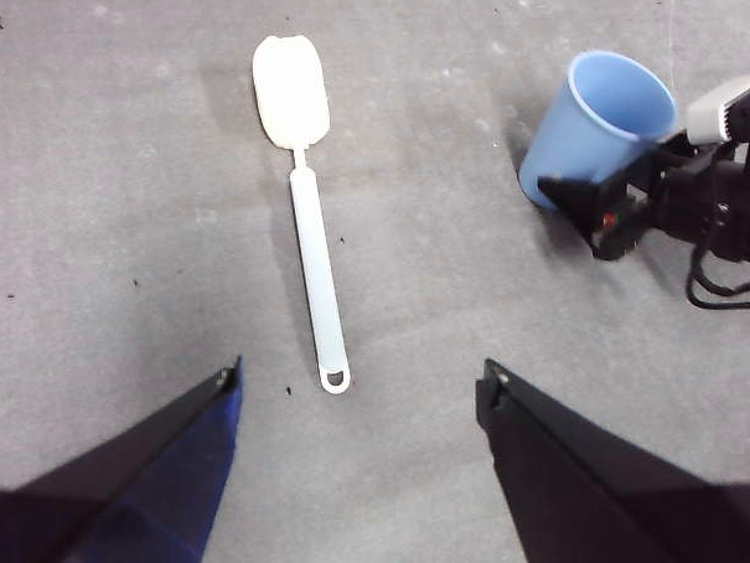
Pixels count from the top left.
### Along the approach axis only, how far from the fingertips to the cup located at 603,97? A rough figure will do.
33cm

### Relative to my gripper, is the cup located at 603,97 on the left or the right?
right

### In the wrist camera's image, what's the vertical gap between the cup located at 603,97 and the gripper's pointing direction? A rough figure will do.
up by 4cm

